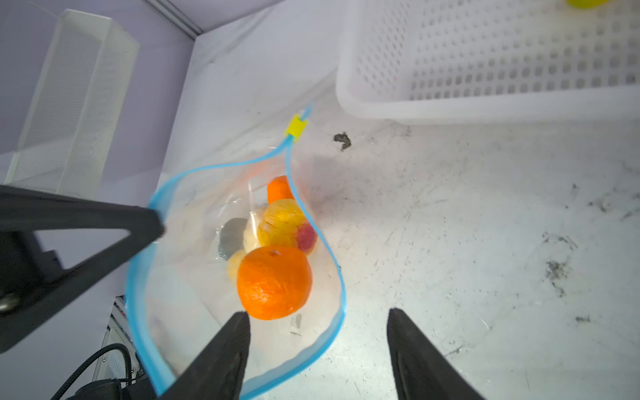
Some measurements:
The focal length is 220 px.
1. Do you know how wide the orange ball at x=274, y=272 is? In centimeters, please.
6.2 centimeters.
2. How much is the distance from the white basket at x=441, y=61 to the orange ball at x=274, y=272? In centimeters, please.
28.8 centimeters.
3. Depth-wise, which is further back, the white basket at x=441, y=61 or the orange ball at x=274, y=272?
The white basket.
